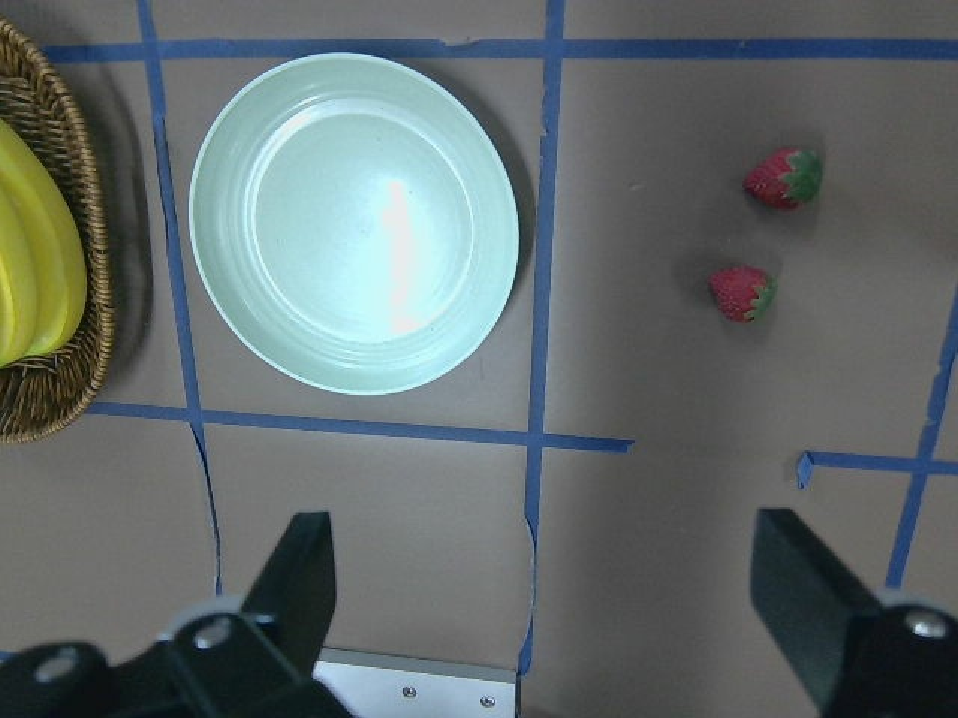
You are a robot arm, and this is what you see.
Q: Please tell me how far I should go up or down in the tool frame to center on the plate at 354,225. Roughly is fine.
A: up: 6 cm
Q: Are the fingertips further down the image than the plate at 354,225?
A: yes
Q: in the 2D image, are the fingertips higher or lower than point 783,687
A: higher
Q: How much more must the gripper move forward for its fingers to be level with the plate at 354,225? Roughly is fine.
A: approx. 28 cm
